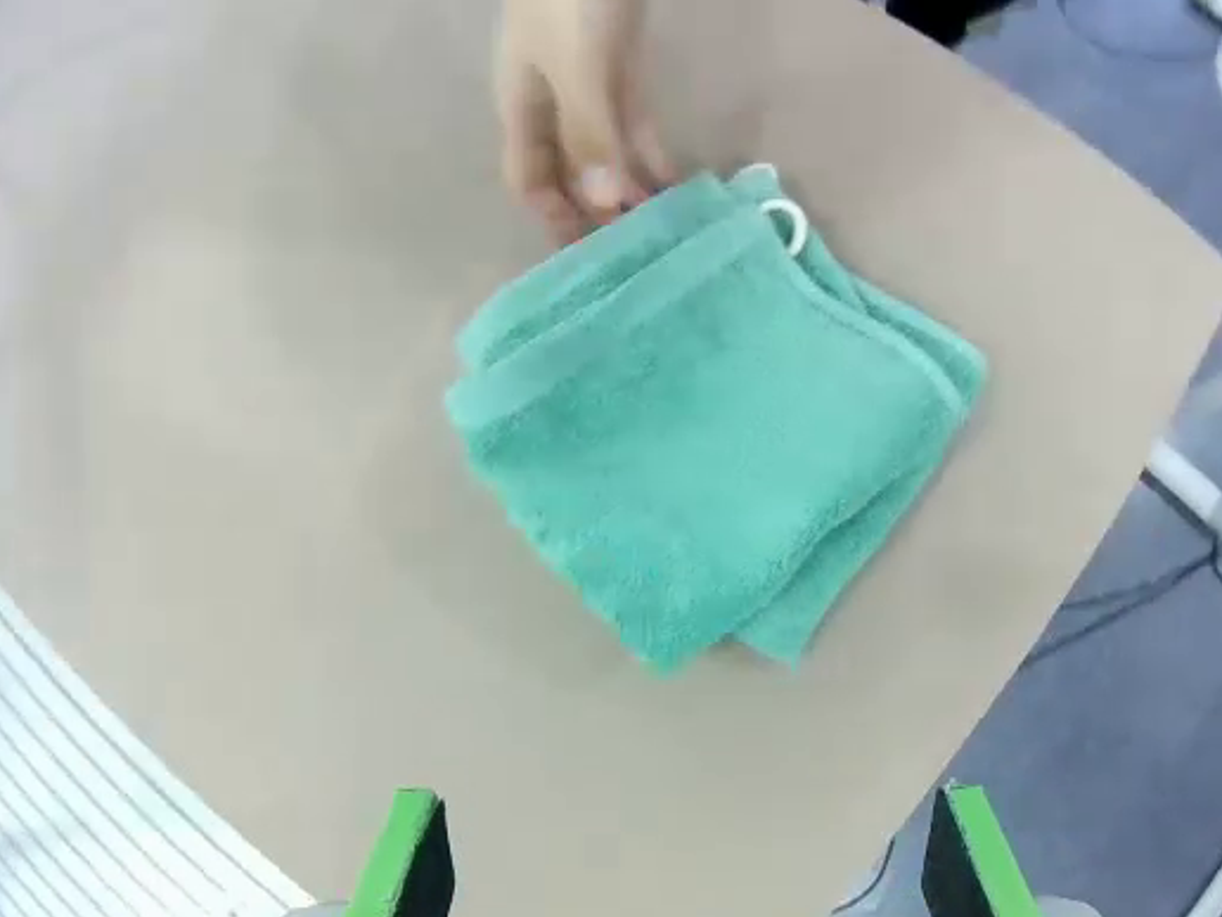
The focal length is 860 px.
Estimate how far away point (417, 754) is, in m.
0.44
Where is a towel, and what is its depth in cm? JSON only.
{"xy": [702, 413], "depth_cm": 38.8}
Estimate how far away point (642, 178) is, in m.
0.36
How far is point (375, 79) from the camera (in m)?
0.43
